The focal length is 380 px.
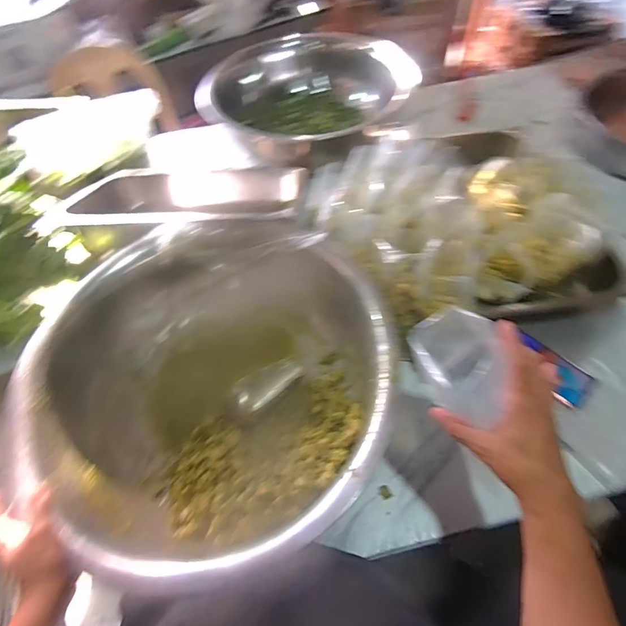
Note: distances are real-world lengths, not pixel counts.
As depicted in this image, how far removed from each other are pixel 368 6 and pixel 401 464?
2.071m

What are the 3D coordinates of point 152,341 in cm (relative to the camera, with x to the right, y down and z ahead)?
(-31.1, 5.5, 73.9)

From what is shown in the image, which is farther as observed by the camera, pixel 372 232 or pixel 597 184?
pixel 597 184

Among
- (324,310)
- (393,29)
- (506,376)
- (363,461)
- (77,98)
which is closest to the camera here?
(506,376)

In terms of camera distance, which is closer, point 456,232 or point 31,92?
point 456,232

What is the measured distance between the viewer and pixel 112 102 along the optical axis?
1119 millimetres

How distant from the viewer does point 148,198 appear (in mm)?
1095

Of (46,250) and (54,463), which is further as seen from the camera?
(46,250)

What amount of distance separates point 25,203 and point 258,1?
1587 mm

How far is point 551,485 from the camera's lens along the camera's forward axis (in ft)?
1.078

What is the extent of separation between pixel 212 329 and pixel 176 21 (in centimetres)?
165.6

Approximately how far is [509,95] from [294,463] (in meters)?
1.152

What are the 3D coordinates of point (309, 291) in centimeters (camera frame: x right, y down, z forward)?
(-0.7, -4.1, 69.8)

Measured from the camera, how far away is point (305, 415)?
643 millimetres

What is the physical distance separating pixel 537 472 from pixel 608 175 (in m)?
0.978

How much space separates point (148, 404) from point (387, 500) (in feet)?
1.504

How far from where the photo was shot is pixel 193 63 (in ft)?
5.608

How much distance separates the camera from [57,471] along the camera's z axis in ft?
1.723

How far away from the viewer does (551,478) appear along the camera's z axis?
13.00 inches

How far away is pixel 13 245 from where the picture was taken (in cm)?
84.3

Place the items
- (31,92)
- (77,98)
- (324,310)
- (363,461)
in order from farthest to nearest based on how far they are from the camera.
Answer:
(31,92) > (77,98) > (324,310) > (363,461)

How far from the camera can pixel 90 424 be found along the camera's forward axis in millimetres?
627

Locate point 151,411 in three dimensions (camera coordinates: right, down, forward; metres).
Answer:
(-0.303, 0.184, 0.721)
